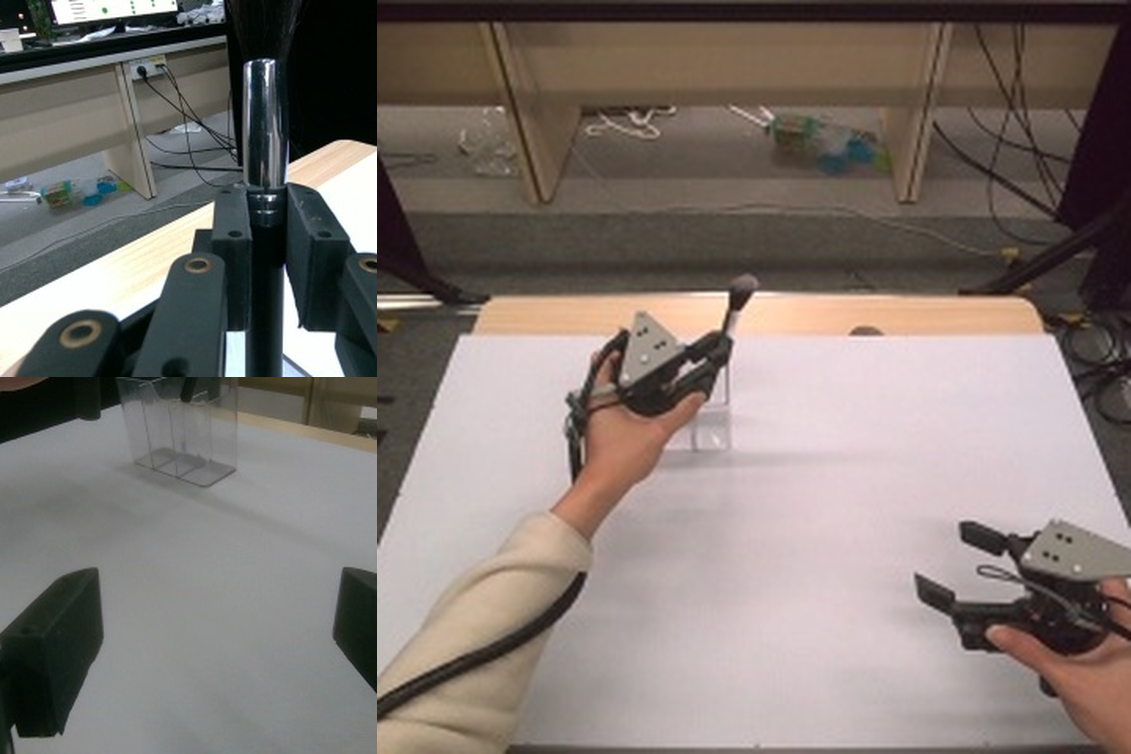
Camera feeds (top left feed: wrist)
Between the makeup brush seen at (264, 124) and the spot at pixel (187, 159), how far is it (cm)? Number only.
205.6

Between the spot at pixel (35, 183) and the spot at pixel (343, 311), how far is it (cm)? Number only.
232.8

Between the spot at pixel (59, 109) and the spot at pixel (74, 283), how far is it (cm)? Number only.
119.1

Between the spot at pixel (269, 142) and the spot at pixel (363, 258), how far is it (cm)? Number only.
4.3

